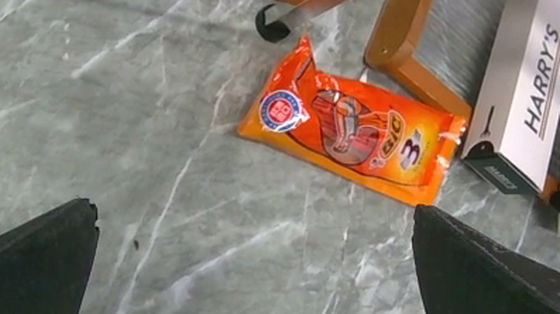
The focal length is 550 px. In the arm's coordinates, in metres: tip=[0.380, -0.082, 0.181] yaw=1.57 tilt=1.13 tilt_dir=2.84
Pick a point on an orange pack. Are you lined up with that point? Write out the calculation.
Orange pack: at (378, 138)
Going straight down, the gripper lands at: (92, 224)
Error right in the picture ≈ 0.170 m
Error up in the picture ≈ 0.060 m
Picture right, in the arm's axes = (cos(yaw), sin(yaw)) = (cos(1.57), sin(1.57)) = (0.001, 1.000)
Picture up, in the arm's axes = (-sin(yaw), cos(yaw)) = (-1.000, 0.001)
Move = error right × picture right + error up × picture up = 0.170 × (0.001, 1.000) + 0.060 × (-1.000, 0.001) = (-0.060, 0.170) m
New position = tip + move = (0.380, -0.082) + (-0.060, 0.170) = (0.320, 0.088) m
Distance to move = √((-0.060)² + 0.170²) = 0.180 m
Lined up (within 0.02 m)? 0.180 ≥ 0.02, so no
